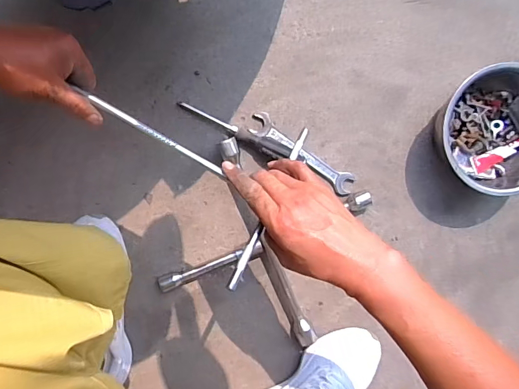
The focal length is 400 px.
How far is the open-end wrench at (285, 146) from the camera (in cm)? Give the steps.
Edges: (252, 118), (352, 190)
Actual size across the line of sight ≈ 19.0 cm
Apparent size = √((352 − 252)² + (190 − 118)²) = 123 px
Distance from the camera = focal length × actual size ÷ apparent size = 400 × 19.0 ÷ 123 = 61.8 cm
